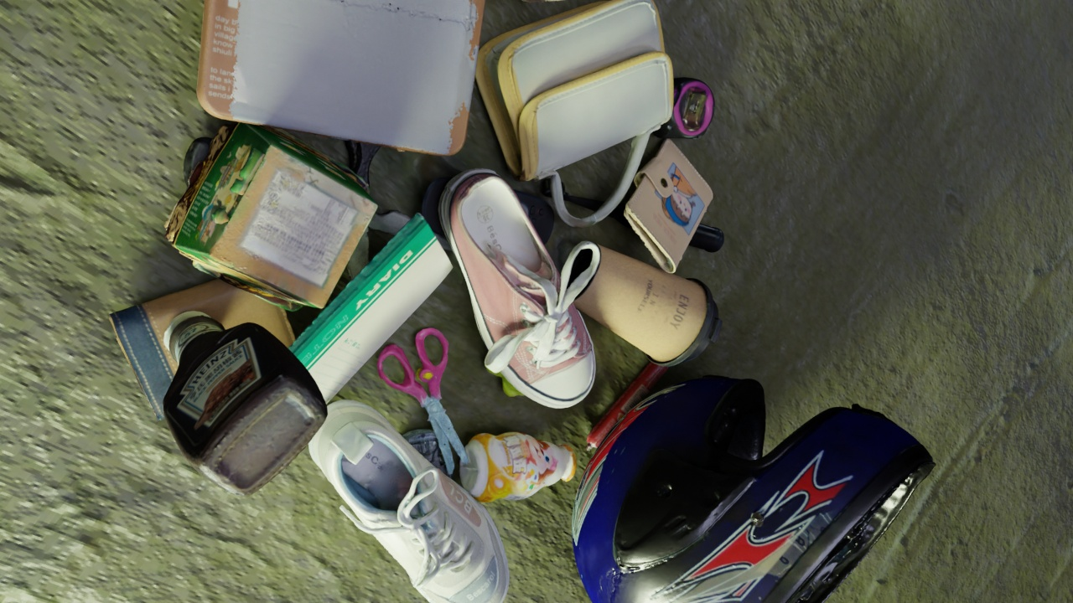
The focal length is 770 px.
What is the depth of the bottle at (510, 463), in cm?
72.6
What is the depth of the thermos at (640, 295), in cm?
73.3
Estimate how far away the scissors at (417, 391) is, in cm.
67.4
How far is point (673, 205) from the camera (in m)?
0.717
